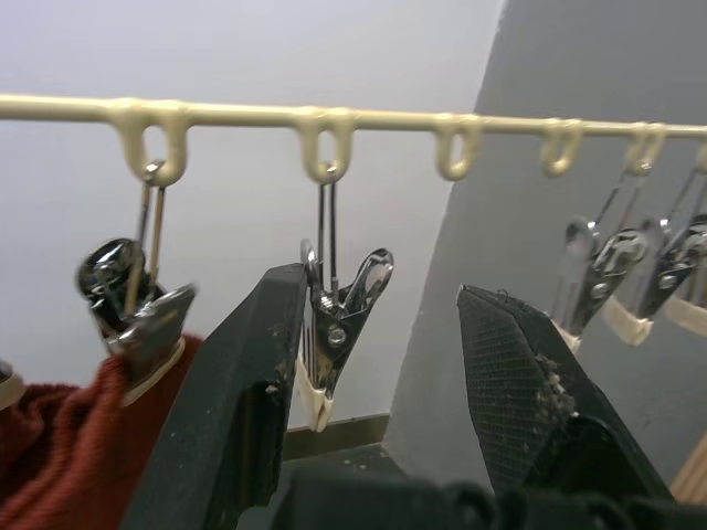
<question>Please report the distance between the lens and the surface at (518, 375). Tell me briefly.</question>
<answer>The surface at (518, 375) sits about 0.074 metres away.</answer>
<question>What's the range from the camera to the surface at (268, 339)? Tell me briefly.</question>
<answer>Maybe 0.070 metres.</answer>
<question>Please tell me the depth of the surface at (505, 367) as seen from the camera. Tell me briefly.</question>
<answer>0.080 metres.</answer>
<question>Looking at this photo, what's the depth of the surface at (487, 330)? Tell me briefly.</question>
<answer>0.091 metres.</answer>
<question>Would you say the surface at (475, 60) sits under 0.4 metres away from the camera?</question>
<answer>no</answer>
